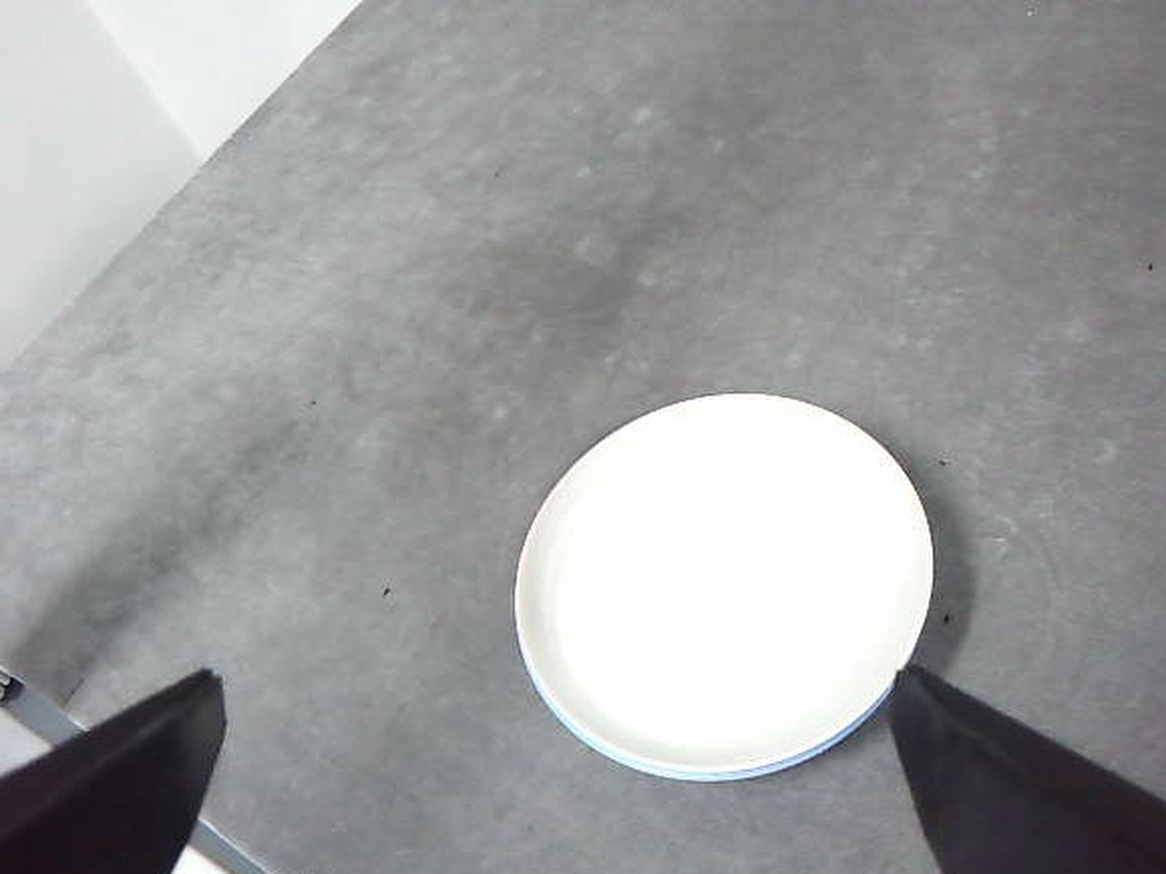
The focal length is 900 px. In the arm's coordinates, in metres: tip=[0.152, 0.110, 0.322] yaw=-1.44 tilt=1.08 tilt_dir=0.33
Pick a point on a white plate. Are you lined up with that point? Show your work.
White plate: pixel (726, 571)
Spot straight below the gripper: below the image
Offset right in the image ≈ -0.013 m
Offset up in the image ≈ 0.196 m
Image right, in the arm's axes = (cos(yaw), sin(yaw)) = (cos(-1.44), sin(-1.44)) = (0.130, -0.991)
Image up, in the arm's axes = (-sin(yaw), cos(yaw)) = (0.991, 0.130)
Move = offset right × image right + offset up × image up = -0.013 × (0.130, -0.991) + 0.196 × (0.991, 0.130) = (0.193, 0.038) m
Goal = tip + move = (0.152, 0.110) + (0.193, 0.038) = (0.345, 0.148) m
Distance to move = √(0.193² + 0.038²) = 0.197 m
Lined up (within 0.02 m)? 0.197 ≥ 0.02, so no
